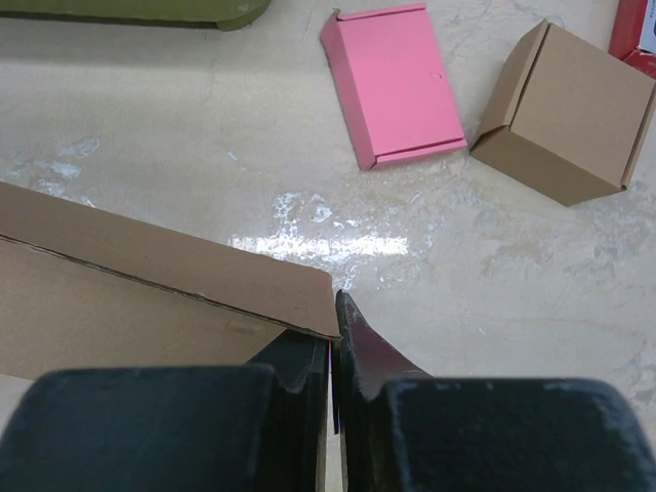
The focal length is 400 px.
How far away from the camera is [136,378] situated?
3.4cm

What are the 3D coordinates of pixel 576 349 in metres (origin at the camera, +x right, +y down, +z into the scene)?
(0.216, 0.087, 0.359)

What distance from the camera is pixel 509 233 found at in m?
0.36

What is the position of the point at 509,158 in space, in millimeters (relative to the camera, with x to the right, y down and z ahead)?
(146, -79, 338)

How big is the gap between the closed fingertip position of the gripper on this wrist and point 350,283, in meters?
0.19

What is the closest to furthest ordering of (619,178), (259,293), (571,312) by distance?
(259,293), (619,178), (571,312)

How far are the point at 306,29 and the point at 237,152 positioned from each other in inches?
5.04

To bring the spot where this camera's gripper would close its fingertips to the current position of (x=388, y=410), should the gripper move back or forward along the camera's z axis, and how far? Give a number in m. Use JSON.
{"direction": "back", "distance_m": 0.117}

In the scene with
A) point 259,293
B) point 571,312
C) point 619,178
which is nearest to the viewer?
point 259,293

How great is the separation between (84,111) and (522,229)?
15.07 inches

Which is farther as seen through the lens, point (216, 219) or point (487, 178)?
point (487, 178)

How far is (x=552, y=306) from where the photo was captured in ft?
1.18

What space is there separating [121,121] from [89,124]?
24mm

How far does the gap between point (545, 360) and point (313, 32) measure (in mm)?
355

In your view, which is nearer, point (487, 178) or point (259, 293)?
point (259, 293)

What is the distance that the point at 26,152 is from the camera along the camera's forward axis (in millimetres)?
309

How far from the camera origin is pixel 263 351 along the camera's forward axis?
90 millimetres

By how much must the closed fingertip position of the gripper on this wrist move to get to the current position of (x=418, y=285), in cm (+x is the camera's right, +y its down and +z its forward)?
(7.2, 1.0, 19.4)

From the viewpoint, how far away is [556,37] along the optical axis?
12.45 inches

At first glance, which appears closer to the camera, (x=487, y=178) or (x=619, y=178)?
(x=619, y=178)

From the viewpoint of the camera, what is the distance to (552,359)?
1.164 ft

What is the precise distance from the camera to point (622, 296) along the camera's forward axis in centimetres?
37.0

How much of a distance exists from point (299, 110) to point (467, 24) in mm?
184

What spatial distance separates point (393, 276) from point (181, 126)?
21.4 centimetres

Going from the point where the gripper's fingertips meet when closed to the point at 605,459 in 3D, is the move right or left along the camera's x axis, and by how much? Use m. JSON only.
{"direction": "right", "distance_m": 0.021}

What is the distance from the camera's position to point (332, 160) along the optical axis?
1.127ft

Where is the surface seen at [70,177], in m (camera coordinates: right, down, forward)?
(-0.208, -0.058, 0.312)
